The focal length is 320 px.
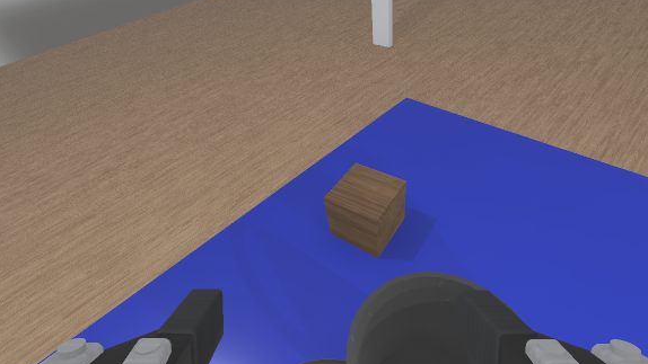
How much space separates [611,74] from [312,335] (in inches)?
79.55

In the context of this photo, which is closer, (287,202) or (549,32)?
(287,202)

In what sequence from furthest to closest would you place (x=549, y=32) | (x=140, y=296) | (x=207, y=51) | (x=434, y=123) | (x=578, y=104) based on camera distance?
(x=207, y=51), (x=549, y=32), (x=578, y=104), (x=434, y=123), (x=140, y=296)

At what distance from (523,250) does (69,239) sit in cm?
154.3

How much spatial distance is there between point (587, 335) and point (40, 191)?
2019 millimetres

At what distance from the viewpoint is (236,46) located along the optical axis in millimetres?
2580

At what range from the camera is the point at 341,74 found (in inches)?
76.89

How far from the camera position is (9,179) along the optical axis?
1.63 m

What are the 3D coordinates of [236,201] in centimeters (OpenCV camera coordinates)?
(-35.3, 7.7, 128.3)

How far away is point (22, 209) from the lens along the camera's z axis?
144.1cm

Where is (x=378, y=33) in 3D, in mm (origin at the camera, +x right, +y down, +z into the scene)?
(371, -1011, 2133)

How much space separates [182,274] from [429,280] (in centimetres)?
25.3

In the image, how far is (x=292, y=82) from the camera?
1968 millimetres

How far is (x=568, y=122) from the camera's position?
1344 millimetres

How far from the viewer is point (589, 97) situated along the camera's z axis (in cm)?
144.5

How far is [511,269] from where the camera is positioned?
0.911 ft

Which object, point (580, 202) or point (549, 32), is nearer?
point (580, 202)
